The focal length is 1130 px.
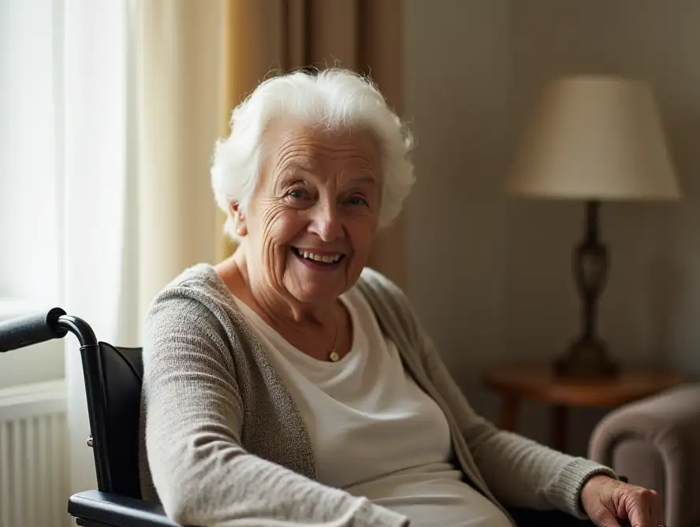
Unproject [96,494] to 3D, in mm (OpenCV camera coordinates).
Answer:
(-327, 298, 1458)

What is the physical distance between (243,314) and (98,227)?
571 millimetres

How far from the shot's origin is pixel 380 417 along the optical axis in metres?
1.66

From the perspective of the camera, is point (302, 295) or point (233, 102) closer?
point (302, 295)

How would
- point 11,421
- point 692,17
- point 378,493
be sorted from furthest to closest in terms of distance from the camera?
point 692,17 → point 11,421 → point 378,493

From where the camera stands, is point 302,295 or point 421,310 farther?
point 421,310

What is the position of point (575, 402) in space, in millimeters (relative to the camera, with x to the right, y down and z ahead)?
(548, 337, 2721)

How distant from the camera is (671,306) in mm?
3161

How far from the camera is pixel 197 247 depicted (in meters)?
2.21

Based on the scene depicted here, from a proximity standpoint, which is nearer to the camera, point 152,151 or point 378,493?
point 378,493

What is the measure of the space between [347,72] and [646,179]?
1.21 m

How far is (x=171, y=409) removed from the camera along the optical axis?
1422mm

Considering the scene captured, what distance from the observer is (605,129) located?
109 inches

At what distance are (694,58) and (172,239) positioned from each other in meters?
1.66

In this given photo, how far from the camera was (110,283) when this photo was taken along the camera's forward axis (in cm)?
210

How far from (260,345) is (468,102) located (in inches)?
70.8

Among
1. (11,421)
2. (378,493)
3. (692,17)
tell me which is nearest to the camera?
(378,493)

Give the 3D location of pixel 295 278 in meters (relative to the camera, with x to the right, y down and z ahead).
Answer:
(-0.08, 0.02, 1.67)

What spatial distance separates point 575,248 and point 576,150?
1.61 feet

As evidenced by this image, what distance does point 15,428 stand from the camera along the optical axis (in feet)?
6.81

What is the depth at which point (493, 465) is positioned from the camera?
182cm

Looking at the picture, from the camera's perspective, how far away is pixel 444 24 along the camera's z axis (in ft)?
10.3

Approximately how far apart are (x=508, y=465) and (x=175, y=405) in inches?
24.5
